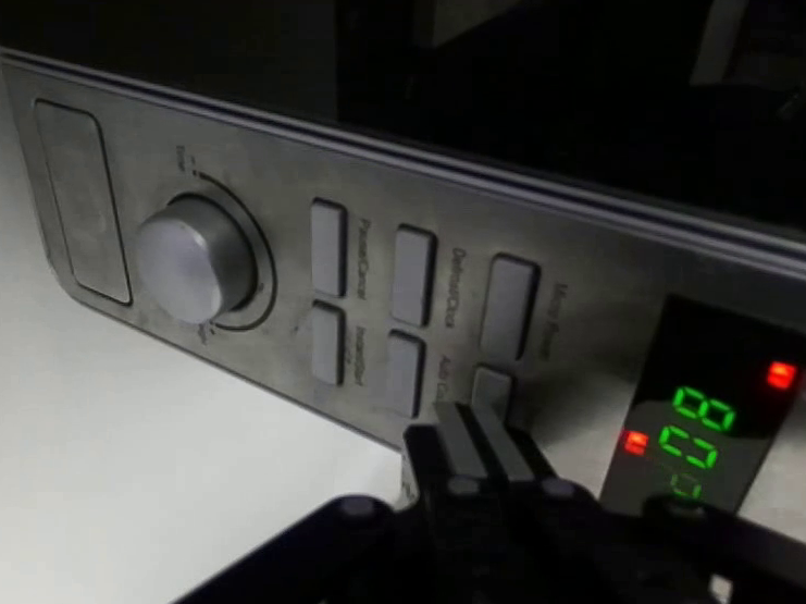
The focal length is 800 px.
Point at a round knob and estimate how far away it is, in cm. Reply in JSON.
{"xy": [194, 257], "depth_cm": 19.2}
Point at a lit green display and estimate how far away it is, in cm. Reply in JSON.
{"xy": [697, 427], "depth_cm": 14.7}
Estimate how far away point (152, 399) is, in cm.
35.3
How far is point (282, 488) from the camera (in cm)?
50.1
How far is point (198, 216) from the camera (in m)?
0.191
